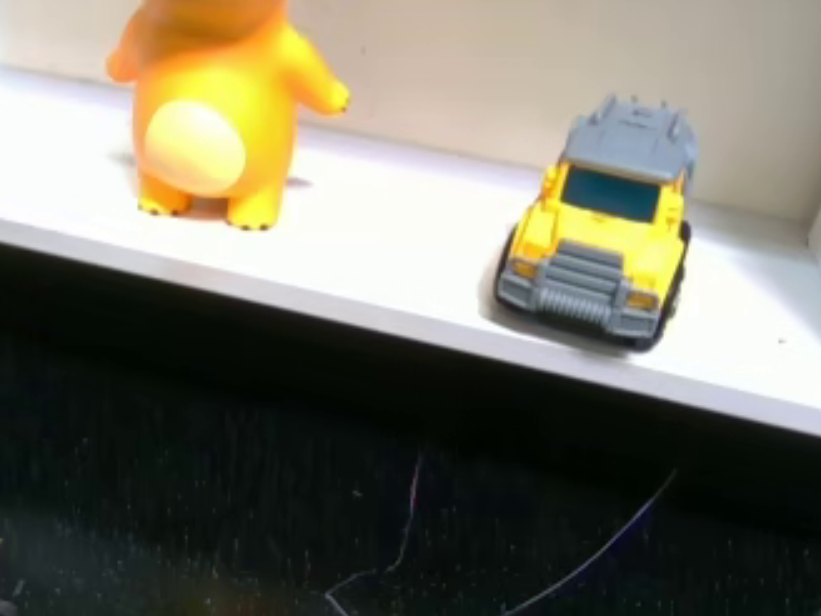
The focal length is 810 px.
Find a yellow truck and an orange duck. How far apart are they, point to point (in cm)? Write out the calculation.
Yellow truck: pixel (601, 219), depth ≈ 27.9 cm
Orange duck: pixel (209, 83), depth ≈ 30.4 cm
Difference across the image ≈ 15.1 cm
Depth difference = 30.4 − 27.9 = 2.5 cm
Distance = √(difference across the image² + depth difference²) = √(15.1² + 2.5²) = 15.3 cm
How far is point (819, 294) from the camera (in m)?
0.348
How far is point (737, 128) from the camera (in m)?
0.409
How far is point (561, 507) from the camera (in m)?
0.357
